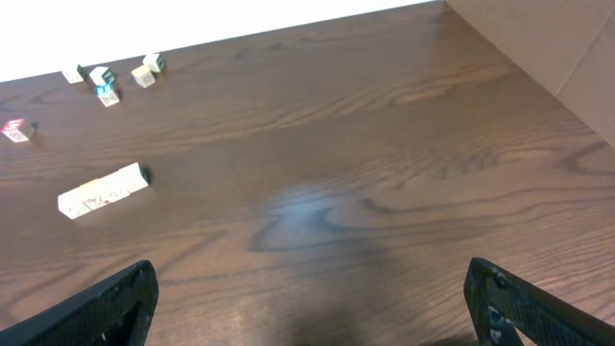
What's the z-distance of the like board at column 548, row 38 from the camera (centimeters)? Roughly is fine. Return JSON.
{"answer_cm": 54}
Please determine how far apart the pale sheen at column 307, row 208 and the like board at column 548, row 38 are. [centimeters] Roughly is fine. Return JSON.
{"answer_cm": 52}
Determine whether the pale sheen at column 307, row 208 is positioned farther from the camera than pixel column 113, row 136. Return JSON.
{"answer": false}
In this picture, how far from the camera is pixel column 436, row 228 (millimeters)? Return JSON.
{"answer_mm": 423}
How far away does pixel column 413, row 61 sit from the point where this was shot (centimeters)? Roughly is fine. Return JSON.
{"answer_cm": 65}
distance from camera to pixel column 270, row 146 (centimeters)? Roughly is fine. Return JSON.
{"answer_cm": 54}
